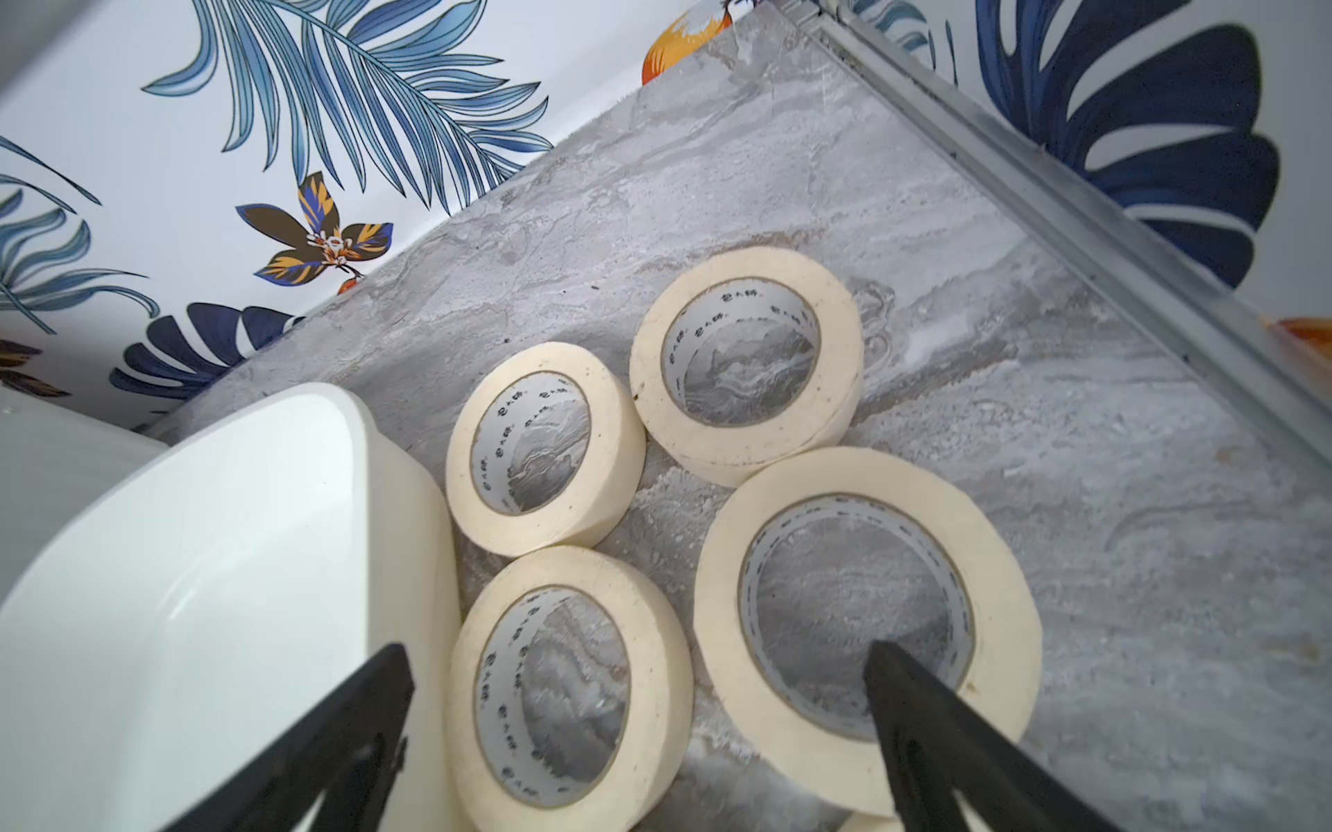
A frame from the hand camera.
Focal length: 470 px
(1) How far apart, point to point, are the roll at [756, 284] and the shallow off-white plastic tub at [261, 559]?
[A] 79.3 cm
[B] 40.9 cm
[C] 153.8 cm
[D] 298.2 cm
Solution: [B]
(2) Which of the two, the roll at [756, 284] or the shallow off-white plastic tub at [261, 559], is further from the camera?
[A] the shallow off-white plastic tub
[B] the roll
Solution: [A]
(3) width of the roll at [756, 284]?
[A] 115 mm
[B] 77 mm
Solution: [A]
